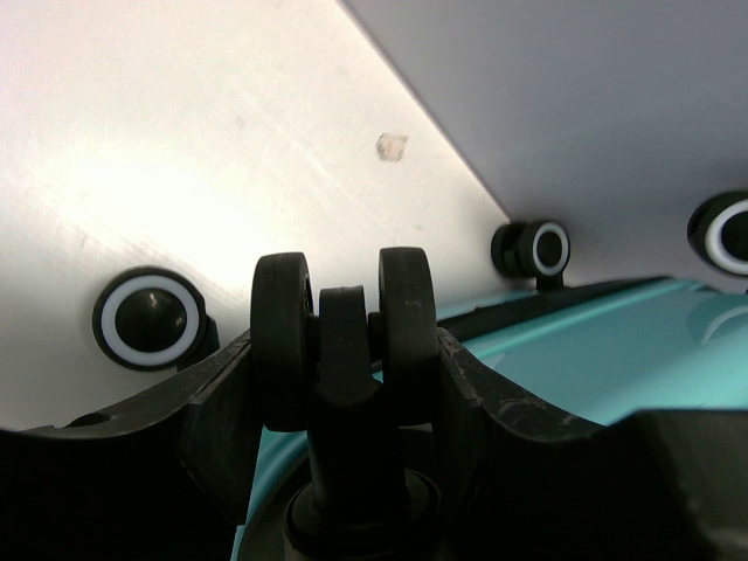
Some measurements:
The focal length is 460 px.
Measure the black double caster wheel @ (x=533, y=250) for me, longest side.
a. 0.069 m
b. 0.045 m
a
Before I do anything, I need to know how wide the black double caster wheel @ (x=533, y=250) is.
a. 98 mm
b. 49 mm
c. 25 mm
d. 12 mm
b
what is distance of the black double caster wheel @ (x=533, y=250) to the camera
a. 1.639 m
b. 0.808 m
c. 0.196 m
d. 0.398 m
d
